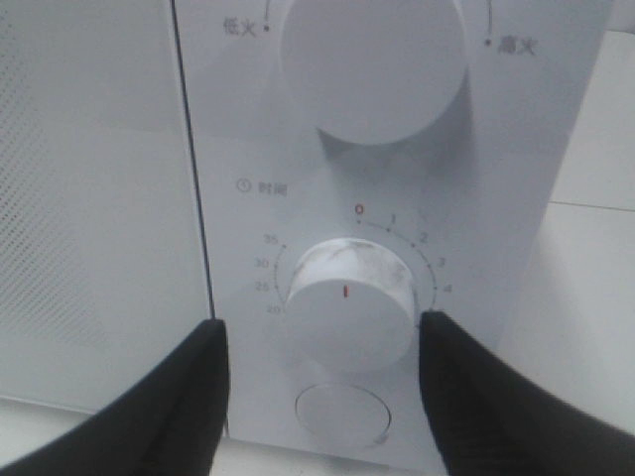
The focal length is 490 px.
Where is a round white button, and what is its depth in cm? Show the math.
Position in the image: (343, 416)
Opposite edges: (297, 416), (390, 416)
Apparent span = 390 - 297 = 93 px
Actual span ≈ 3.5 cm
Depth = focal length * actual span / apparent span = 490 * 3.5 / 93 = 18.4 cm
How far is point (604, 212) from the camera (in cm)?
40.8
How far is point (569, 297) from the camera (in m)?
0.322
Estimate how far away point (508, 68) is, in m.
0.107
